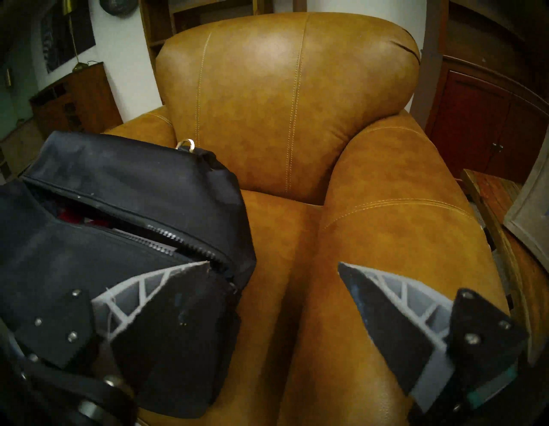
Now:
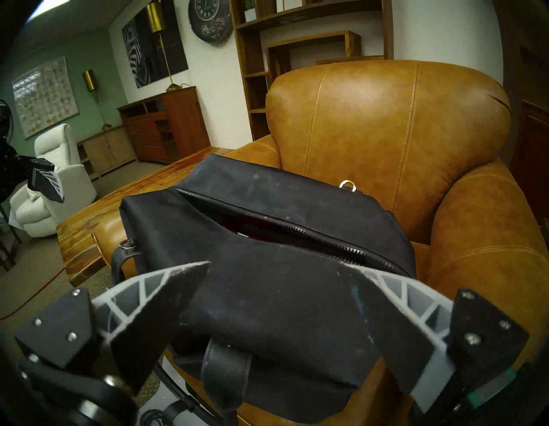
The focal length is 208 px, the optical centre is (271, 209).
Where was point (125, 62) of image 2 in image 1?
[39, 50]
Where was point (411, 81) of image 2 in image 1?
[299, 31]
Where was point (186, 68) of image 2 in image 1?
[93, 44]
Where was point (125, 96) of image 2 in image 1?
[37, 85]
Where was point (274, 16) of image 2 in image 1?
out of view
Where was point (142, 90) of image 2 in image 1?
[52, 75]
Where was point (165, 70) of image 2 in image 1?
[72, 49]
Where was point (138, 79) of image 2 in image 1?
[48, 64]
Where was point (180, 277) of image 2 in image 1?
on the gripper
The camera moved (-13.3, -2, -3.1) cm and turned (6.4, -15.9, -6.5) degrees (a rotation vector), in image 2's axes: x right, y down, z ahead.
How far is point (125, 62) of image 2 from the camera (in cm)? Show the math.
Match in image 1: (39, 50)
Lens distortion: too large to triangulate
Depth ~ 288.7 cm
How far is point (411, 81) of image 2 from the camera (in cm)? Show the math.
Match in image 1: (299, 31)
Lens distortion: too large to triangulate
Depth ~ 48.5 cm
